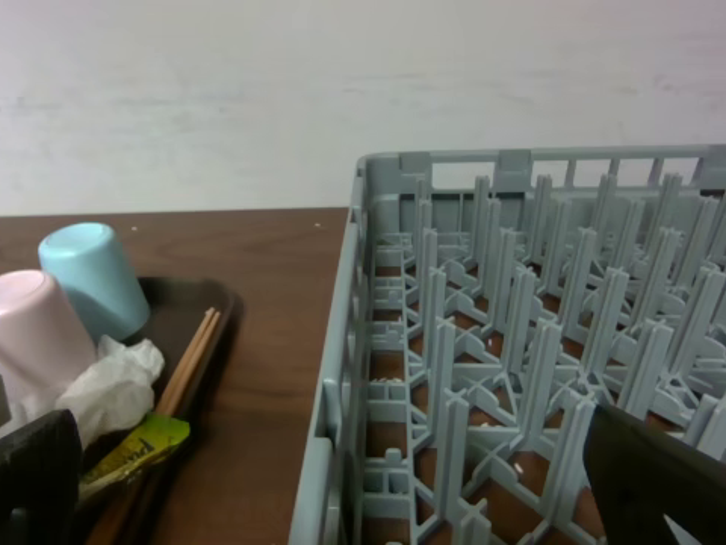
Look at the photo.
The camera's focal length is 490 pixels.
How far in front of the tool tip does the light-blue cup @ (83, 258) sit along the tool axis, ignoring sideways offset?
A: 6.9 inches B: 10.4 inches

B

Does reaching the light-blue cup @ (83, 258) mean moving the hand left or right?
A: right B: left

B

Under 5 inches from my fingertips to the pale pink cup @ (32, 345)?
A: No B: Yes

A

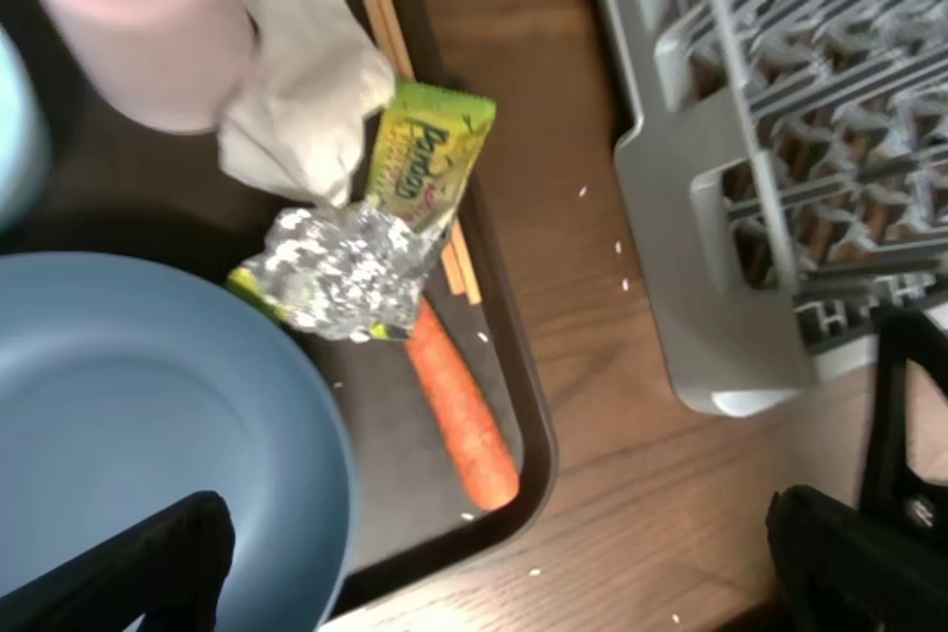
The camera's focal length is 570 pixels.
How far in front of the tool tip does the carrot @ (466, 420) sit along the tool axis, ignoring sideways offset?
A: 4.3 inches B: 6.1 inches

B

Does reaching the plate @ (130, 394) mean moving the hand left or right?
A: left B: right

A

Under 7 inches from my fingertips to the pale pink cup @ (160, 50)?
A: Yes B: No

B

